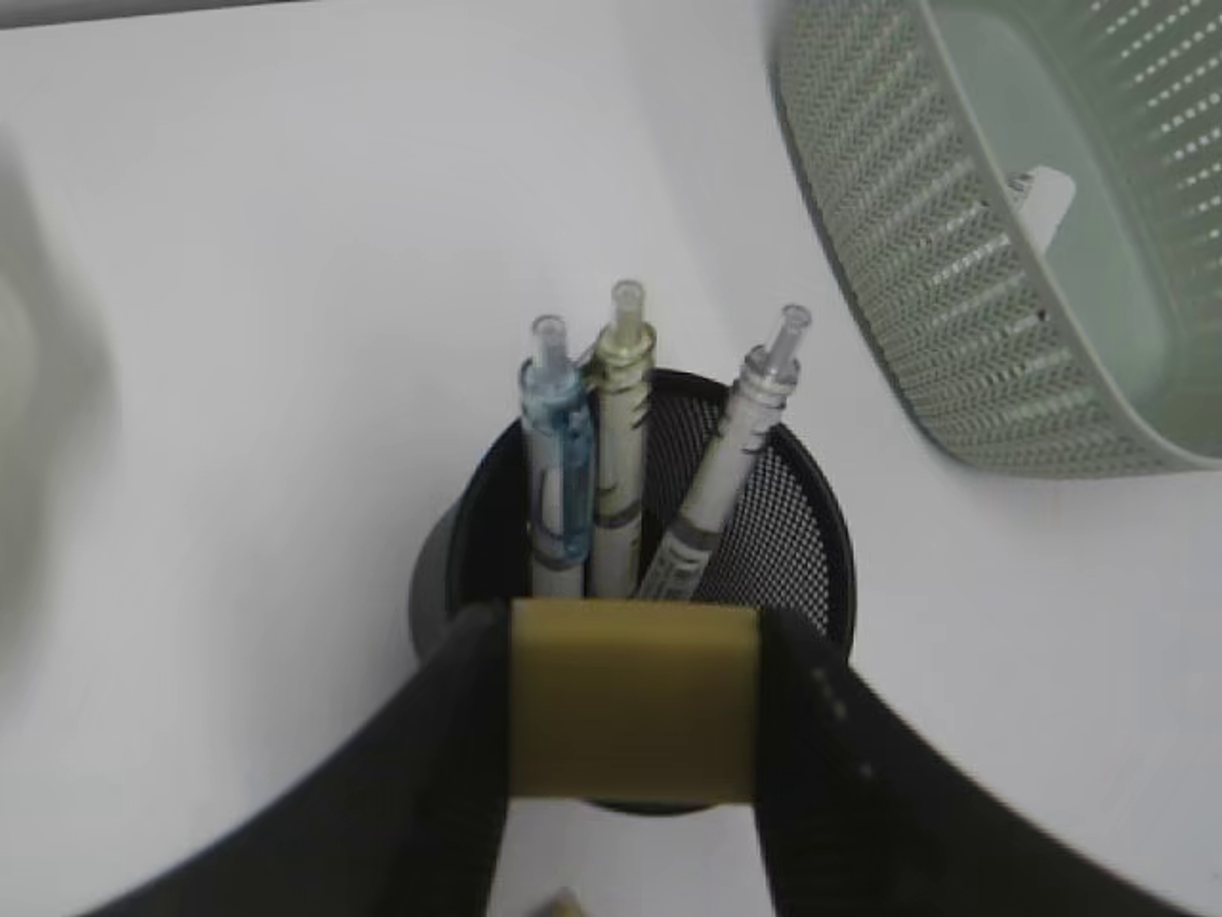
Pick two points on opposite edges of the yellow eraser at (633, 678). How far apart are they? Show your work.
Physical size ≈ 2.3 cm
Edge pixels: (630, 800), (636, 600)
Size in the image = √((636 − 630)² + (800 − 600)²) = 200 px
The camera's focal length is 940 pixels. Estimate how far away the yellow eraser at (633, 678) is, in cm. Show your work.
Distance from the camera = focal length × physical size / size in the image = 940 × 2.3 / 200 = 10.8 cm
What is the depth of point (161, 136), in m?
0.274
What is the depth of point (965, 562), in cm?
31.6
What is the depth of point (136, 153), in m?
0.271
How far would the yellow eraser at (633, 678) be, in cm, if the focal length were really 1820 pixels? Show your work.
Distance from the camera = focal length × physical size / size in the image = 1820 × 2.3 / 200 = 20.9 cm
